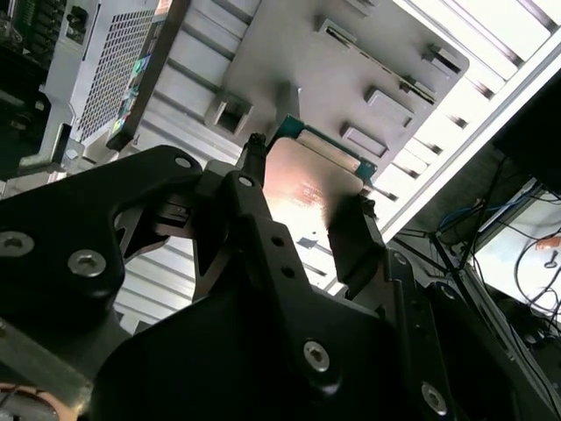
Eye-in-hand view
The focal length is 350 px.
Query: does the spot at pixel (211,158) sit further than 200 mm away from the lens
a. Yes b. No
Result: a. Yes
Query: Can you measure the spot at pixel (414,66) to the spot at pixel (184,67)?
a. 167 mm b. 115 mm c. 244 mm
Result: c. 244 mm
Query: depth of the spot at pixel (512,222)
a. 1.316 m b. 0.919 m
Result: a. 1.316 m
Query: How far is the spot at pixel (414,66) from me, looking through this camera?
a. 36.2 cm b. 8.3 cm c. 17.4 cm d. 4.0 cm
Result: a. 36.2 cm
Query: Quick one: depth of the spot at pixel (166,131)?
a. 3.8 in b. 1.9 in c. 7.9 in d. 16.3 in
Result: d. 16.3 in
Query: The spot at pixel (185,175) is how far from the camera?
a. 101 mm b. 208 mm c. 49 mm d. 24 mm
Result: a. 101 mm
